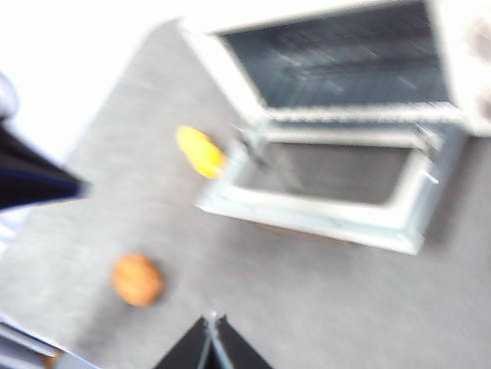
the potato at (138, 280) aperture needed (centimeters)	8
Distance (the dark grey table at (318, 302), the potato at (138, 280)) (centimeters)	24
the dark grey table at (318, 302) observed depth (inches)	20
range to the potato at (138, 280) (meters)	0.60
